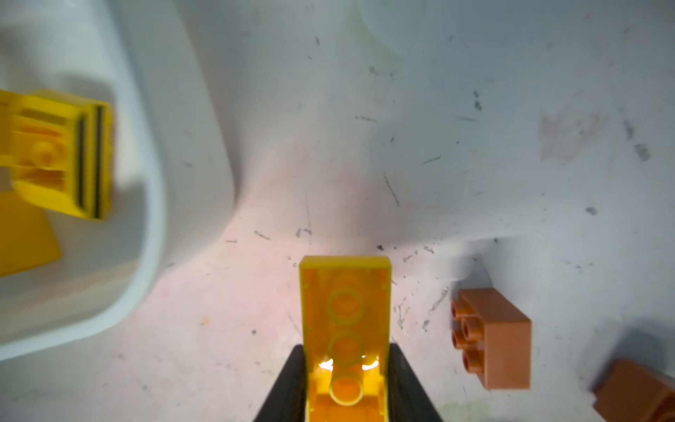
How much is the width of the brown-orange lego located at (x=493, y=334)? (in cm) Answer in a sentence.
The true width of the brown-orange lego located at (x=493, y=334) is 3.7 centimetres.
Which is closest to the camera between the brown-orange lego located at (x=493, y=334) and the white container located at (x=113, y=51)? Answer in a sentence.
Between the brown-orange lego located at (x=493, y=334) and the white container located at (x=113, y=51), the one more in the foreground is the white container.
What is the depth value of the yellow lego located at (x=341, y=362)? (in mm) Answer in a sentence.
The distance from the camera to the yellow lego located at (x=341, y=362) is 82 millimetres.
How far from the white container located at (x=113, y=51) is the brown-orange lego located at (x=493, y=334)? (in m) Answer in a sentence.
The direct distance between the brown-orange lego located at (x=493, y=334) and the white container located at (x=113, y=51) works out to 0.164 metres.
